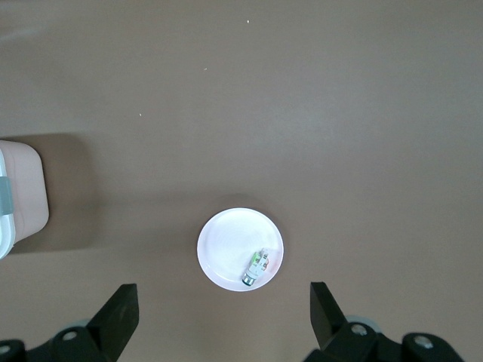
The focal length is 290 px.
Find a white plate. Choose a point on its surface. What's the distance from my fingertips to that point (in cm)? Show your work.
Where the fingertips would meet: pixel (224, 288), depth ~ 16.4 cm
White plate: pixel (237, 233), depth ~ 63.3 cm
Ahead = object depth - fingertip depth = 63.3 - 16.4 = 46.9 cm
Right of the fingertips ~ -0.2 cm
Down from the fingertips ~ 5.1 cm
Straight-line distance = sqrt(ahead**2 + right**2 + down**2) = sqrt(46.9**2 + (-0.2)**2 + 5.1**2) = 47.2 cm
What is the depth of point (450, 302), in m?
0.644
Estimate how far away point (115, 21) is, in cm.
59.3
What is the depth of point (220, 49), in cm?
59.5
